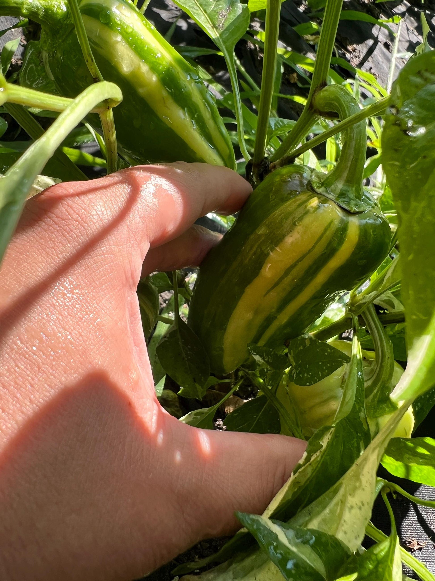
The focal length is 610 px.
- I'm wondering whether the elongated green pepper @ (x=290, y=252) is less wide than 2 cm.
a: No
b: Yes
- a
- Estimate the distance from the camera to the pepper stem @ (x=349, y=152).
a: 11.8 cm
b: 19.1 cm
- b
